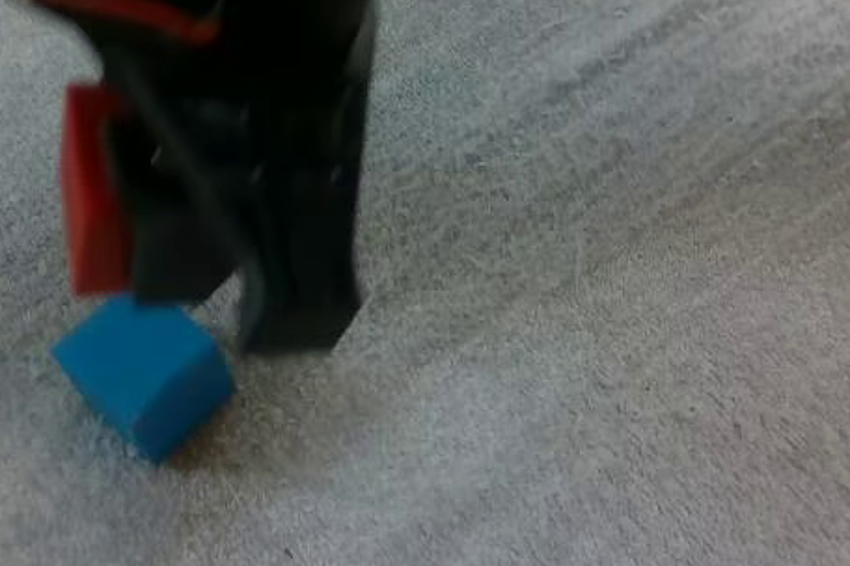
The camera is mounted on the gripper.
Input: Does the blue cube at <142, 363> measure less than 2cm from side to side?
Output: no
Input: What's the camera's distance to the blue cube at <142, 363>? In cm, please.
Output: 28.5cm
